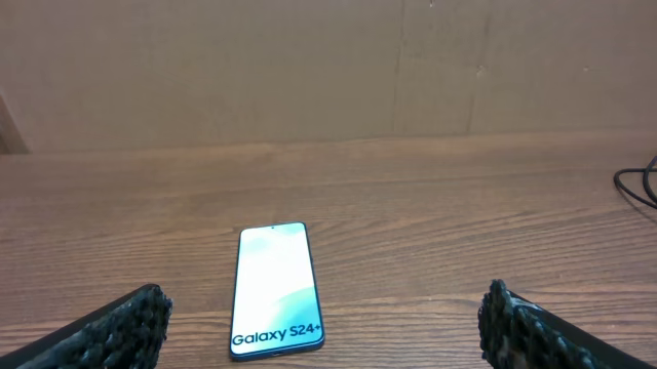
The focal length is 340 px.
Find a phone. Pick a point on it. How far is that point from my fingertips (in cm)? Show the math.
Where the fingertips would meet: at (326, 303), depth ≈ 9.5 cm
Phone: at (277, 327), depth ≈ 26.8 cm
Forward = object depth − fingertip depth = 26.8 − 9.5 = 17.3 cm
Right of the fingertips ≈ -4.1 cm
Down from the fingertips ≈ 8.1 cm
Straight-line distance = √(forward² + right² + down²) = √(17.3² + (-4.1)² + 8.1²) = 19.5 cm
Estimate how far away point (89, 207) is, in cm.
44.3
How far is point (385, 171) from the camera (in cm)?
51.2
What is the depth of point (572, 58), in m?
0.581
